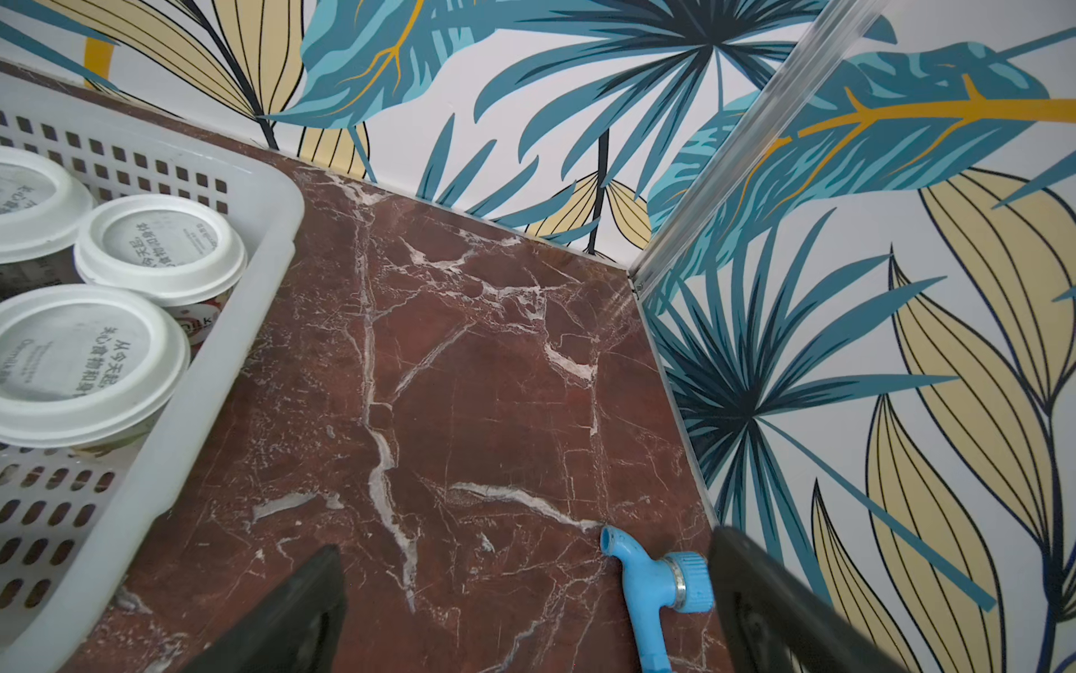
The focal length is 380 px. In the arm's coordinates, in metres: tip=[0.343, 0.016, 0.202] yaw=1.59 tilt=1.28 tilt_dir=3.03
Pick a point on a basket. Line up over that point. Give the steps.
Basket: at (80, 508)
Where the gripper would land: (402, 654)
Gap right in the image ≈ -0.178 m
Gap up in the image ≈ 0.044 m
Image right, in the arm's axes = (cos(yaw), sin(yaw)) = (cos(1.59), sin(1.59)) = (-0.019, 1.000)
Image up, in the arm's axes = (-sin(yaw), cos(yaw)) = (-1.000, -0.019)
Move = gap right · image right + gap up · image up = -0.178 · (-0.019, 1.000) + 0.044 · (-1.000, -0.019) = (-0.041, -0.179) m
Target = tip + move = (0.343, 0.016) + (-0.041, -0.179) = (0.302, -0.163) m
Length of the move = √((-0.041)² + (-0.179)²) = 0.184 m
Already lined up (within 0.02 m)? 0.184 ≥ 0.02, so no
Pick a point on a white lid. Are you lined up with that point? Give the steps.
White lid: at (95, 354)
Where the gripper would land: (402, 654)
Gap right in the image ≈ -0.178 m
Gap up in the image ≈ 0.085 m
Image right, in the arm's axes = (cos(yaw), sin(yaw)) = (cos(1.59), sin(1.59)) = (-0.019, 1.000)
Image up, in the arm's axes = (-sin(yaw), cos(yaw)) = (-1.000, -0.019)
Move = gap right · image right + gap up · image up = -0.178 · (-0.019, 1.000) + 0.085 · (-1.000, -0.019) = (-0.082, -0.180) m
Target = tip + move = (0.343, 0.016) + (-0.082, -0.180) = (0.261, -0.164) m
Length of the move = √((-0.082)² + (-0.180)²) = 0.198 m
Lined up (within 0.02 m)? 0.198 ≥ 0.02, so no
